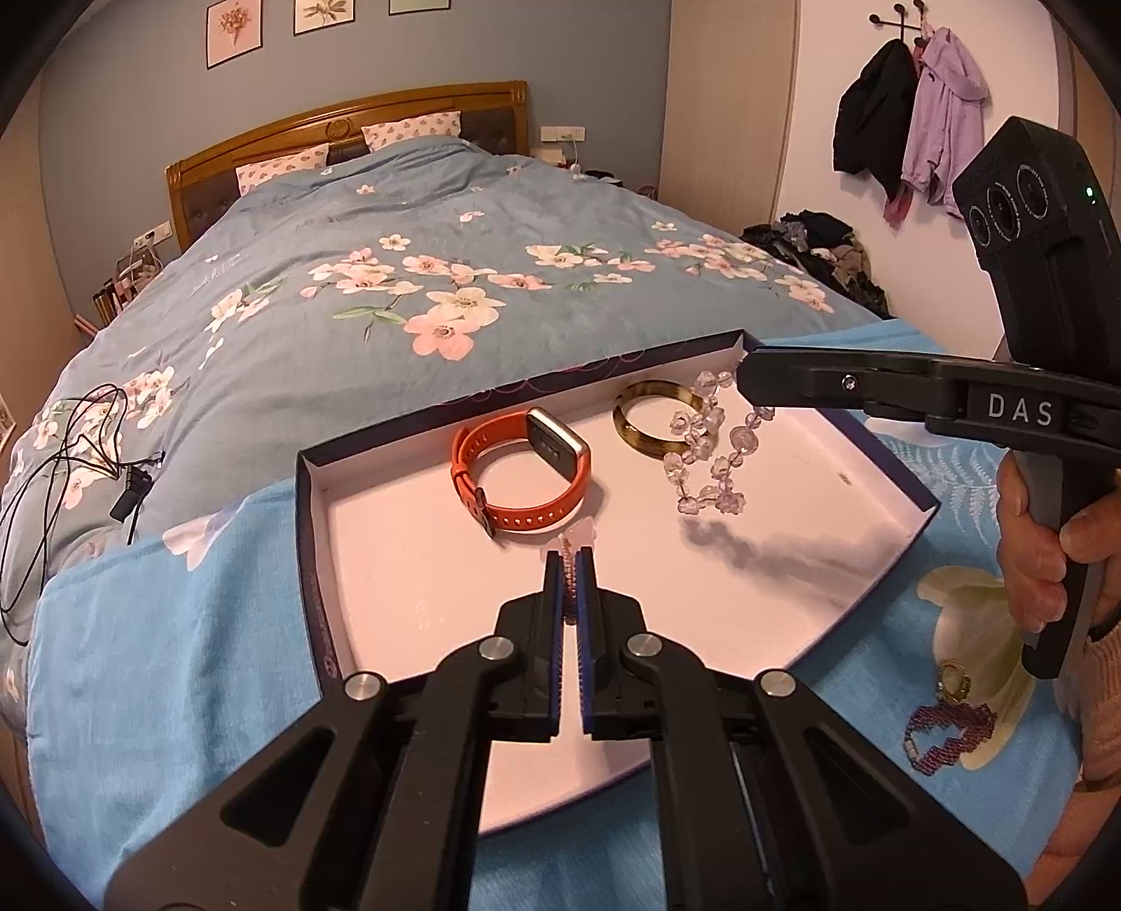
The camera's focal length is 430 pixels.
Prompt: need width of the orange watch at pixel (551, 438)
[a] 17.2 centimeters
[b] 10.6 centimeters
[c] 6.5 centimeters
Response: c

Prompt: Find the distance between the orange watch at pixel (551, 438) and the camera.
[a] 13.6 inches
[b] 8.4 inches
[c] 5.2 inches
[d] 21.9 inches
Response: b

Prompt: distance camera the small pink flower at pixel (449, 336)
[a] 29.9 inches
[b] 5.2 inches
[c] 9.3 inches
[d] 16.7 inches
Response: d

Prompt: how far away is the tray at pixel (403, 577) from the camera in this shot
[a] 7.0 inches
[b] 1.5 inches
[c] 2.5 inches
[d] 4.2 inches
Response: a

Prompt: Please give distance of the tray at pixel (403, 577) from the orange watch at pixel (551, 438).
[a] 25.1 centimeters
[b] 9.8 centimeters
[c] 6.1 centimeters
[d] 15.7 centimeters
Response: b

